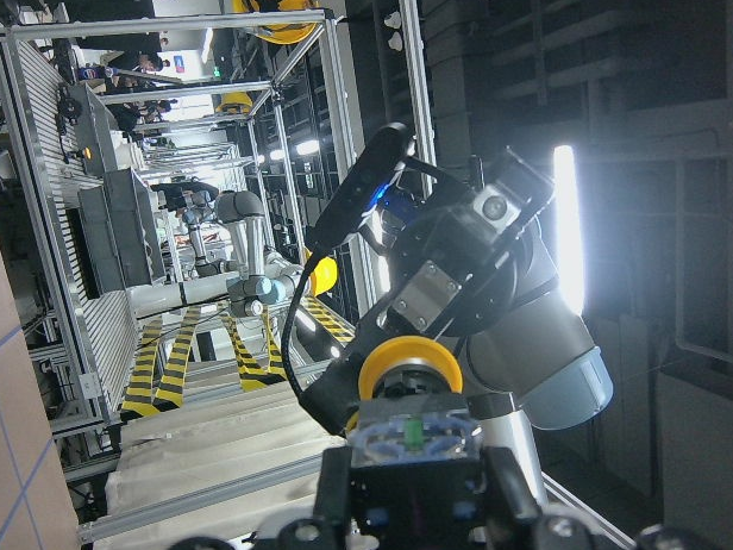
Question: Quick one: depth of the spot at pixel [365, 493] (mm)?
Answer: 136 millimetres

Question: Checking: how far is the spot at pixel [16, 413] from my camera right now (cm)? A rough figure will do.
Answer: 102 centimetres

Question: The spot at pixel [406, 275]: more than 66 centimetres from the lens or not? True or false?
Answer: false

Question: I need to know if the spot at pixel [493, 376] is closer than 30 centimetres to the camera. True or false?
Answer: false

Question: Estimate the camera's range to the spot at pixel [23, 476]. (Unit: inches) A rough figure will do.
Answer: 40 inches

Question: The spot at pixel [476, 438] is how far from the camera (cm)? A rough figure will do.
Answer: 14 centimetres

